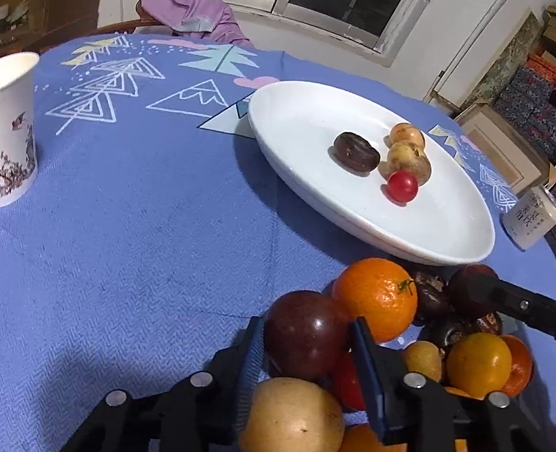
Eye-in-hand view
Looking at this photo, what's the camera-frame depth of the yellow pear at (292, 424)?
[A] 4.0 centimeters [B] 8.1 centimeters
[B]
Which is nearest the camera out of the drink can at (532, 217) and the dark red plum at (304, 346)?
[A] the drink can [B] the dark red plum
[B]
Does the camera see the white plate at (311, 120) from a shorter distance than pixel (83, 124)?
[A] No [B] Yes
[A]
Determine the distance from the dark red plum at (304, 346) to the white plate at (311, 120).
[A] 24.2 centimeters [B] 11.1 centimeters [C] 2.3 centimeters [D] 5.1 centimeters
[A]
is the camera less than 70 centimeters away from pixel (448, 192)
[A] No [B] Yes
[B]
